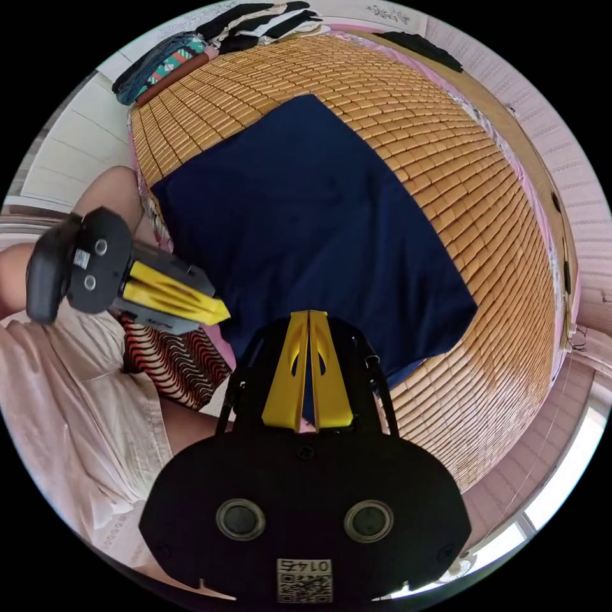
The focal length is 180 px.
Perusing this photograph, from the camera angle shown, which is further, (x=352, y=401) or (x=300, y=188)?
(x=300, y=188)

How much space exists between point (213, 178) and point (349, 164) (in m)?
0.197

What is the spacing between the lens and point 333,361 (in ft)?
0.264

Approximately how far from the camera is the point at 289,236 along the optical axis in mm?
209

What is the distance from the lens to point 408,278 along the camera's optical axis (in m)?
0.209

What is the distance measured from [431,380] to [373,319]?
0.513ft

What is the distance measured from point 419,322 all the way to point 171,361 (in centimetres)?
42.5

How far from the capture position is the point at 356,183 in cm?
19.9

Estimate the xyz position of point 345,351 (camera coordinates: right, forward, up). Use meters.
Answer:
(0.019, 0.085, -0.020)

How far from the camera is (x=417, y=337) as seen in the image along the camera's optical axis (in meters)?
0.203

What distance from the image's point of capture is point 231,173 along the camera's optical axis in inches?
7.72

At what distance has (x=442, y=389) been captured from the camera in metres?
0.236

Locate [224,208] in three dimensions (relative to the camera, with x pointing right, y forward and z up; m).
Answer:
(-0.113, 0.204, 0.139)

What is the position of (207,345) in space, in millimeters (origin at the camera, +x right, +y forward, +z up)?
(-250, 402, -85)

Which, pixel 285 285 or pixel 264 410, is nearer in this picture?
pixel 264 410

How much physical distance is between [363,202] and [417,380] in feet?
0.884

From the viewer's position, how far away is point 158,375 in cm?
24.6

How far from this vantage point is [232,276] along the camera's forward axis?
0.215 metres

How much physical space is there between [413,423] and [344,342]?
291mm

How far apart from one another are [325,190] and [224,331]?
0.749 feet
